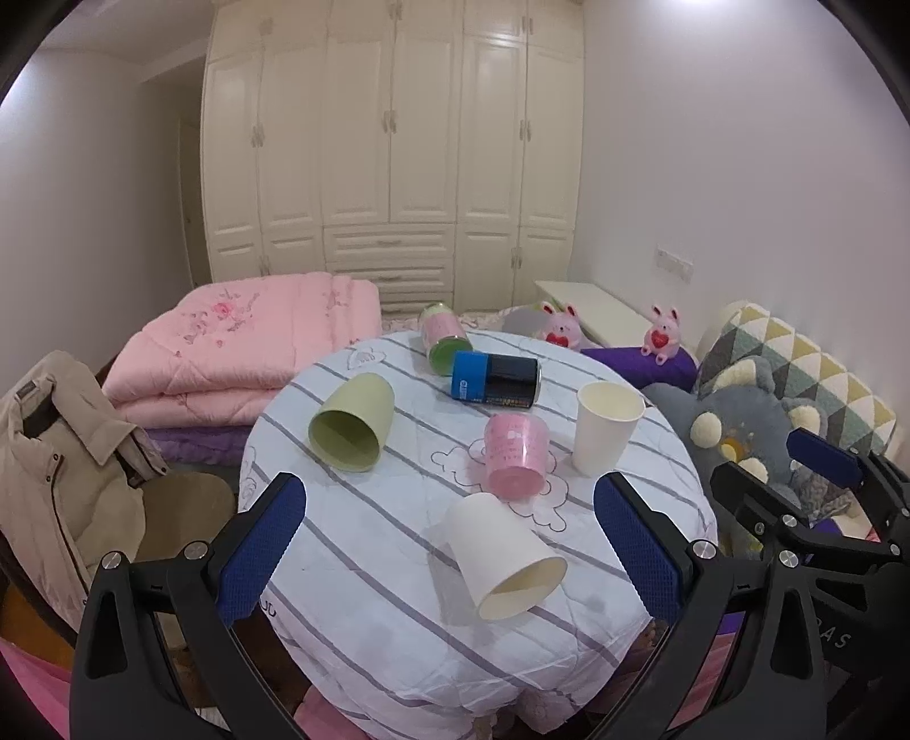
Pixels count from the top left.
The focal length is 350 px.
Input: For an arm entering from the right edge of the camera's view, which of the green cup seen at (x=348, y=432) or the pink cup seen at (x=516, y=440) is first in line?
Output: The pink cup
Input: To line the green cup seen at (x=348, y=432) up horizontally with the pink cup seen at (x=516, y=440) in the image, which way should it slide, left or right?
Output: Right
Input: If a horizontal line sweeps down the photo from its top edge, which would it touch first, the white paper cup seen at (x=510, y=571) or the pink cup seen at (x=516, y=440)?
Output: The pink cup
